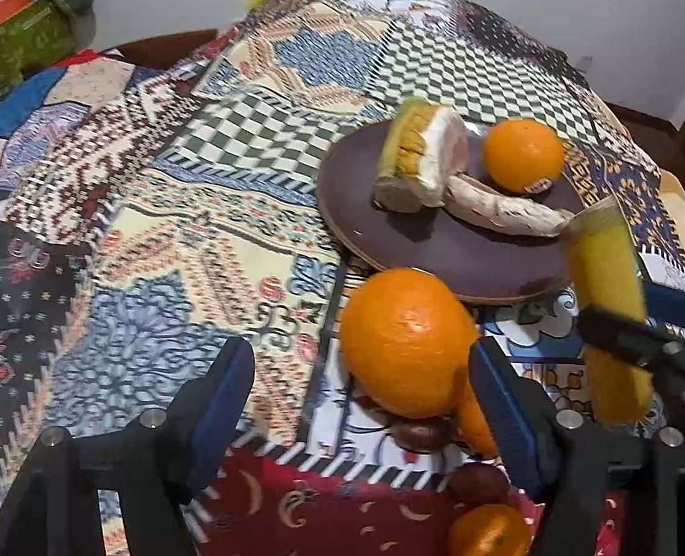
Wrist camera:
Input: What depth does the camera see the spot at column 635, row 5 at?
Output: 94.7 centimetres
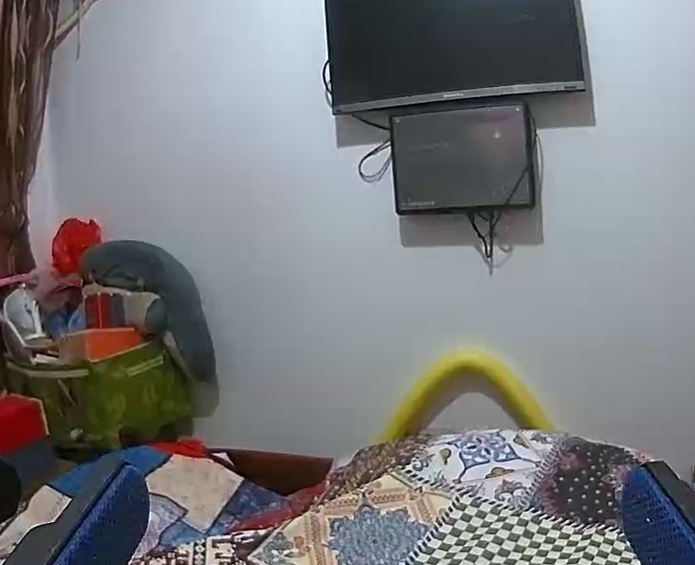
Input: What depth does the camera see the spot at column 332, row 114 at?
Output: 167.8 centimetres
